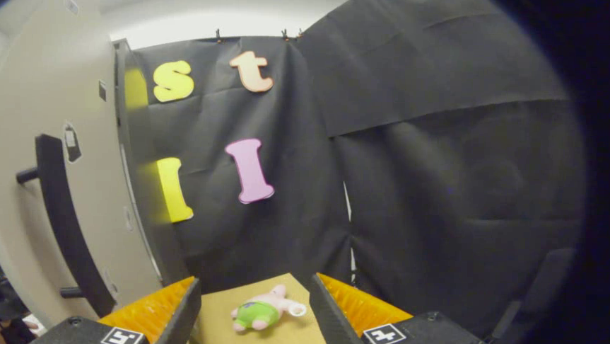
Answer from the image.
<question>Of the point at (120, 215) and the point at (263, 39), which is a longer way from the camera?</question>
<answer>point at (263, 39)</answer>
<question>Of the point at (282, 43) and the point at (402, 55), which is a longer way from the camera?</question>
<answer>point at (282, 43)</answer>
<question>Of the point at (175, 184) and the point at (326, 84), which is a longer way from the camera?</question>
<answer>point at (326, 84)</answer>
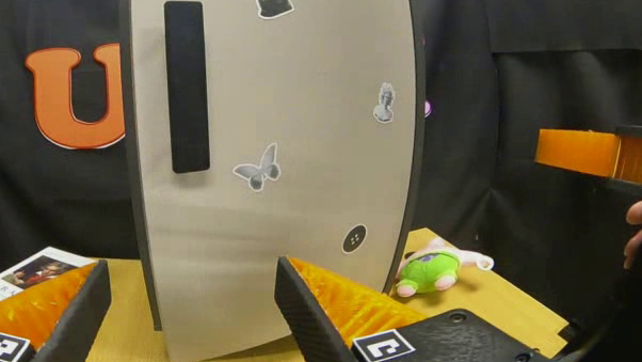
<question>Of the cabinet door at (269, 91) and the point at (81, 142), which is a longer way from the camera?</question>
<answer>point at (81, 142)</answer>
<question>Of the point at (331, 191) and the point at (25, 5), which is a longer way from the camera?</question>
<answer>point at (25, 5)</answer>
<question>Of the point at (291, 178) and the point at (438, 294), which is a longer way from the camera?</question>
<answer>point at (438, 294)</answer>
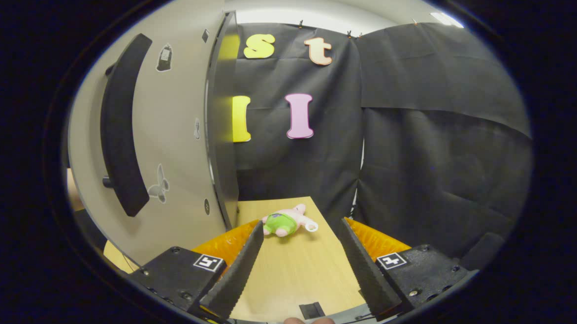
<question>Of the point at (285, 261) and the opened cabinet door at (177, 128), which is a longer way from the camera?</question>
<answer>point at (285, 261)</answer>
<question>Of the plush toy at (286, 221) and the wooden table at (296, 271), which is a longer way from the camera?</question>
<answer>plush toy</answer>
<question>Of the point at (306, 191) and the point at (244, 137), which is a longer way from the camera?</question>
<answer>point at (306, 191)</answer>
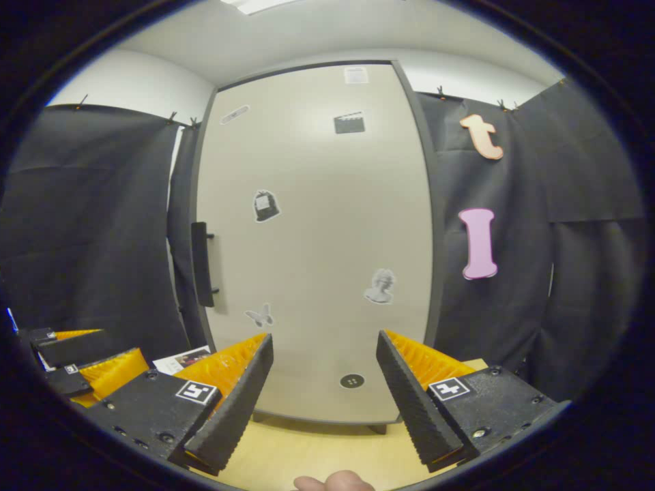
<question>Of the handle at (200, 264) and the point at (226, 382), which is a longer way from the camera?</question>
<answer>handle at (200, 264)</answer>
